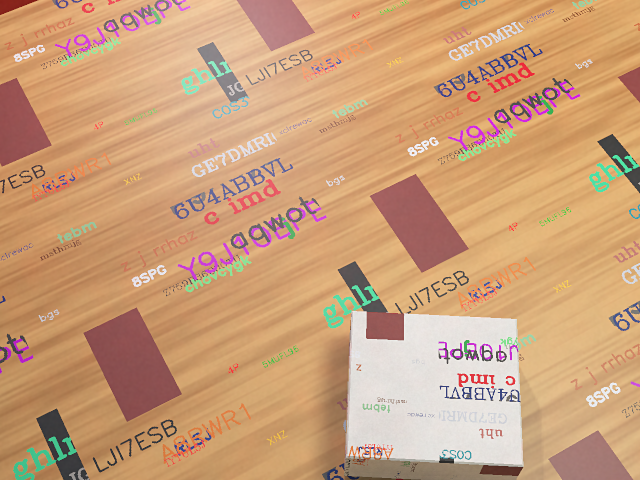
At what distance from the camera does the surface at (377, 425) appear?

0.483 m.

At what distance from the camera does the box at (433, 397) appear?

0.490 m.

At what distance from the camera does the surface at (383, 385) appear?

0.493 m.

At what distance from the camera does the surface at (296, 467) appear?

0.503 m.

At what distance from the camera does the surface at (37, 444) appear?

0.508 m.

At what distance from the camera does the surface at (493, 335) appear?

0.506 m.

Work out how far the surface at (285, 378) is from the camera's viewpoint.

0.525 m or so.

